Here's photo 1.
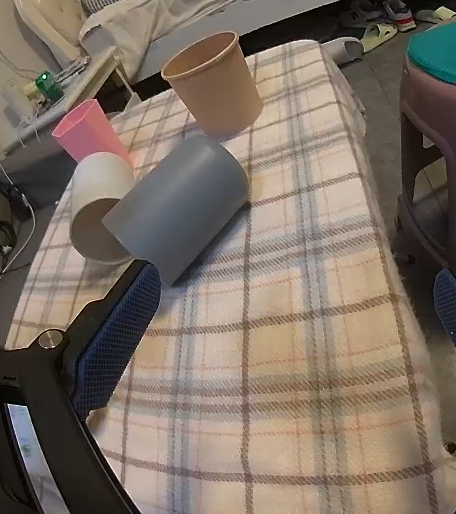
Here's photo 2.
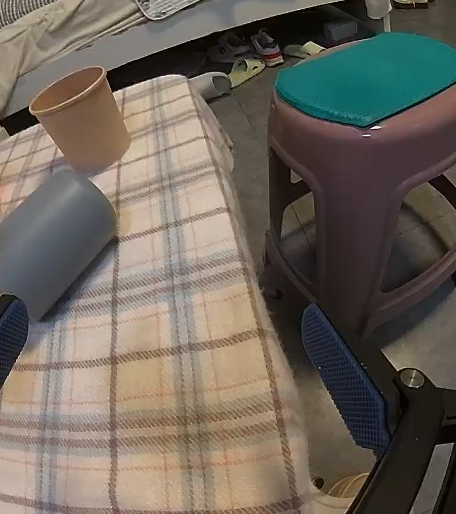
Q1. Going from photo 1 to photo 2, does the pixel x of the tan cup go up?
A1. no

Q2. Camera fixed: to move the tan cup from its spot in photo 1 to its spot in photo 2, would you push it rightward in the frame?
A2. no

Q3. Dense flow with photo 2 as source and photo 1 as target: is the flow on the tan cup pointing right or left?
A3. right

